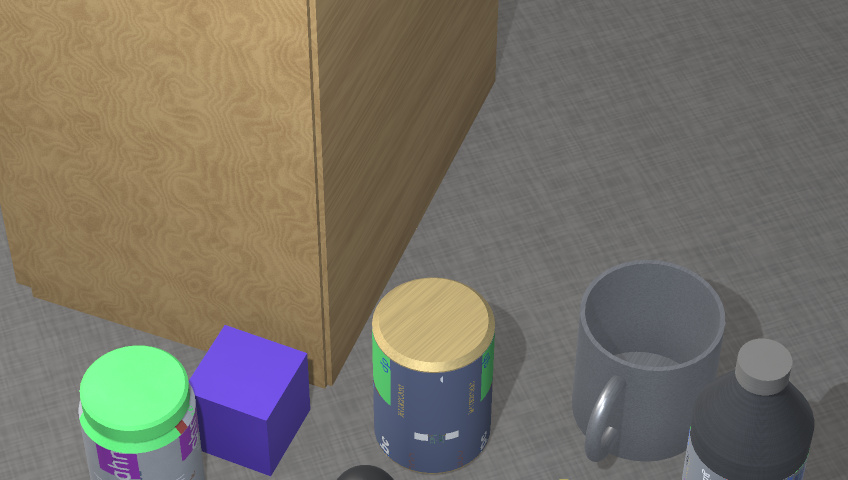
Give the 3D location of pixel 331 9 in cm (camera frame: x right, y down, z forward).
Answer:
(-5.1, -12.6, 117.6)

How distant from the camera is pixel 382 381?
129.9cm

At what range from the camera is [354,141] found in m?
1.287

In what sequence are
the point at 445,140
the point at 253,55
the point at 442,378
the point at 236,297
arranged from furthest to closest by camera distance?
the point at 445,140 > the point at 236,297 > the point at 442,378 > the point at 253,55

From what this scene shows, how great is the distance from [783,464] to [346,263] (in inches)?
12.10

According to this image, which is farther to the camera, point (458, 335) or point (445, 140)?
point (445, 140)

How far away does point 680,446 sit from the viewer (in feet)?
4.433

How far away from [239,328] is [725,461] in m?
0.343

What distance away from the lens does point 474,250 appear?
1.472 metres

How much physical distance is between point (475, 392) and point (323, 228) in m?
0.135

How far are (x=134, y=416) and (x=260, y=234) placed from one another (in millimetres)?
141

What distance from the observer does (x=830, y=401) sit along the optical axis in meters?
1.386

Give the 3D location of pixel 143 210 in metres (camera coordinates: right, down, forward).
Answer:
(-0.174, -0.018, 1.328)

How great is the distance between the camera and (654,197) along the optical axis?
1506mm

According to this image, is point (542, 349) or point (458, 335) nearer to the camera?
point (458, 335)

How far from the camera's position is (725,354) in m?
1.412

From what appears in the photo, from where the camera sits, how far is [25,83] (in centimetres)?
128.3
